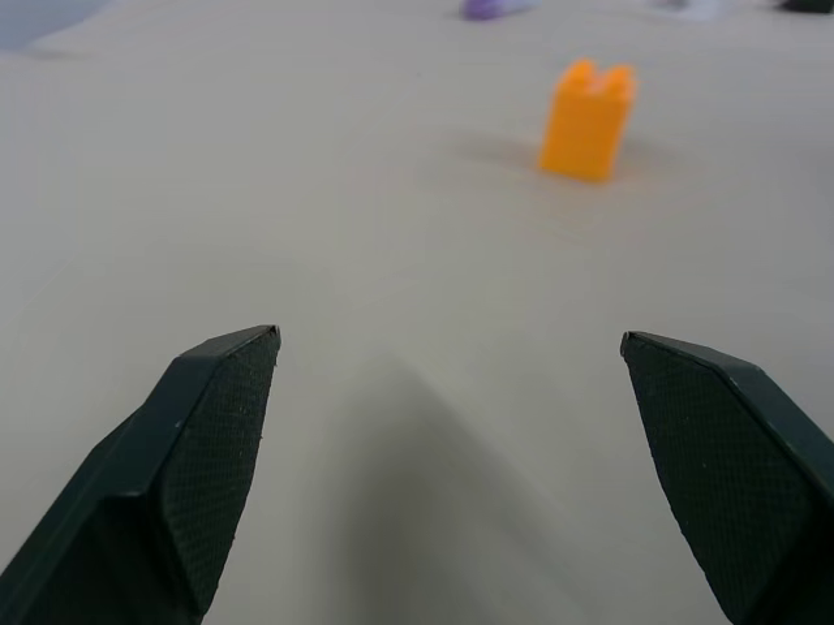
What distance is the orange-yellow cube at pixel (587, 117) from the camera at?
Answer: Approximately 22.1 cm.
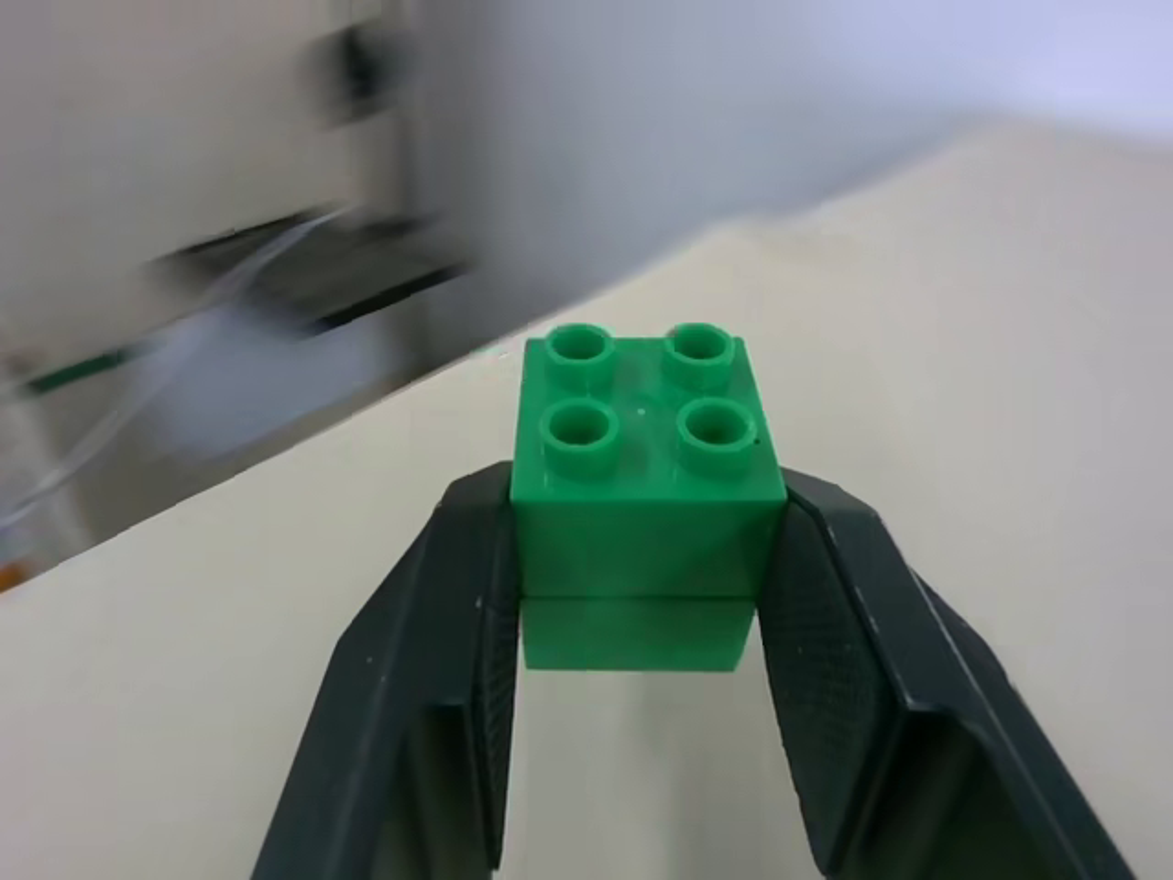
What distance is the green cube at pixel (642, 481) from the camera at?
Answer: Approximately 8.3 cm.
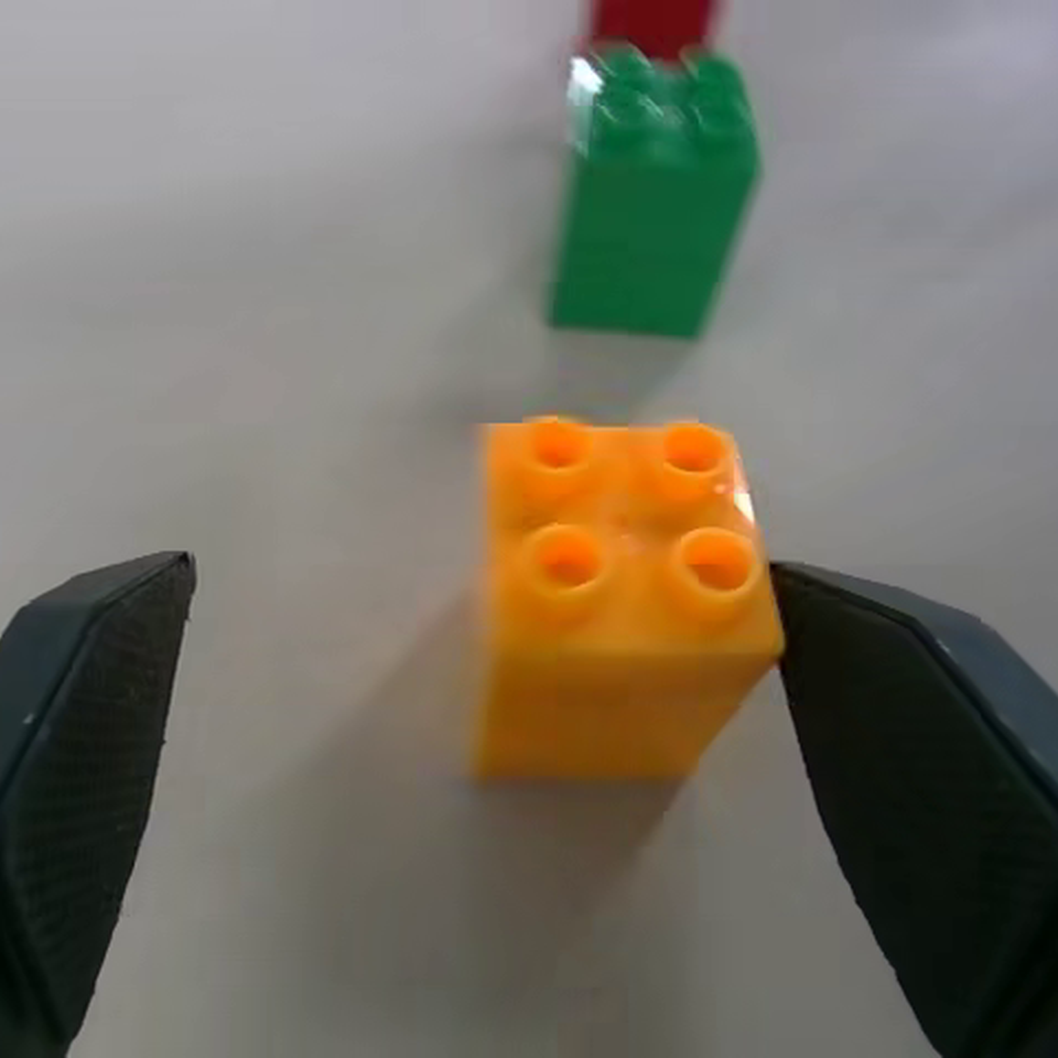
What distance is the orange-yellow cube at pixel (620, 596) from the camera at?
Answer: Approximately 9.8 cm.
